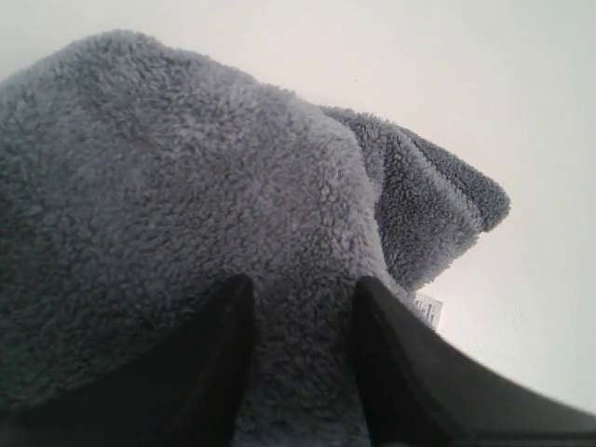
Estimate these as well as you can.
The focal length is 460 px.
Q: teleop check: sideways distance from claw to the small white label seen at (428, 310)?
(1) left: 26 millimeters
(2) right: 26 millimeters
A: (2) right: 26 millimeters
